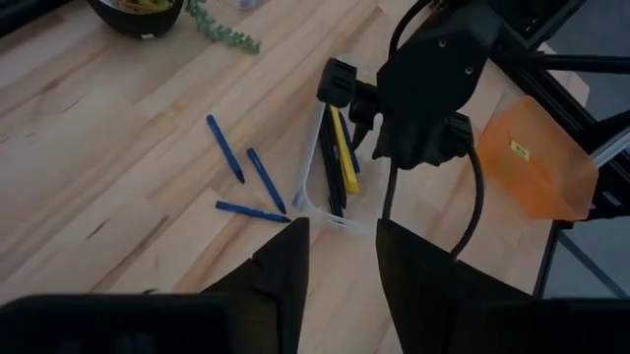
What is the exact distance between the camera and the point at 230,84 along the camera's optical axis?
0.400m

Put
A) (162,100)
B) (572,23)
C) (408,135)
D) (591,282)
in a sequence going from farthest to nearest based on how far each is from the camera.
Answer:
(572,23)
(591,282)
(162,100)
(408,135)

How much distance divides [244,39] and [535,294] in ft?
1.906

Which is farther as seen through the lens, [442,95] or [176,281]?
[176,281]

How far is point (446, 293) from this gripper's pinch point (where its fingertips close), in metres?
0.051

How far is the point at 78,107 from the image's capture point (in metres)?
0.327

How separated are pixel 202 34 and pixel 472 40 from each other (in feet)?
1.096

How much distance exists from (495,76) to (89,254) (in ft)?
2.300

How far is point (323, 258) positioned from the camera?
0.387 meters

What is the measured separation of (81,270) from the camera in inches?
11.55

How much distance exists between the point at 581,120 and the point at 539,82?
0.119m

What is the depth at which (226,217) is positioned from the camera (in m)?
0.356

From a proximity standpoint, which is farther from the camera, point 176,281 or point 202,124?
point 202,124

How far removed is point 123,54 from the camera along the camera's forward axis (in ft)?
1.177

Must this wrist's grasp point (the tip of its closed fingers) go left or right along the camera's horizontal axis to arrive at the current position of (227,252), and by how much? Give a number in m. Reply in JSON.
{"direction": "left", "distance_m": 0.107}

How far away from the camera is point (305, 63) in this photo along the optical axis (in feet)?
1.482

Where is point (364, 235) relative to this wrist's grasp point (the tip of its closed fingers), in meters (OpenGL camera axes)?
(0.052, -0.054, -0.307)

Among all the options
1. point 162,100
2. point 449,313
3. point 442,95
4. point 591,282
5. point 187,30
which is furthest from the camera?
point 591,282

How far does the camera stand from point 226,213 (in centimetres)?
35.7

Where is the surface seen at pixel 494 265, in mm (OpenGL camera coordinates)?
(274, -131, -488)

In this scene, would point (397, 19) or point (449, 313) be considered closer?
point (449, 313)

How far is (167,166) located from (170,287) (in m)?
0.127

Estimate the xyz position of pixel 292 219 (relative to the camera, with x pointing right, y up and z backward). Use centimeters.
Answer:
(-2.9, -4.8, -38.5)

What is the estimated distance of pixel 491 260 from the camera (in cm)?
48.8

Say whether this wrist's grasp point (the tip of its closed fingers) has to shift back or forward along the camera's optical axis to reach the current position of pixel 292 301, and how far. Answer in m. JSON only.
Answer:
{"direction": "back", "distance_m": 0.033}

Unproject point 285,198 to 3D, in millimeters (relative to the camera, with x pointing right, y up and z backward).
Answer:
(-38, -22, -389)

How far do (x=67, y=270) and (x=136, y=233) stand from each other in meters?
0.063
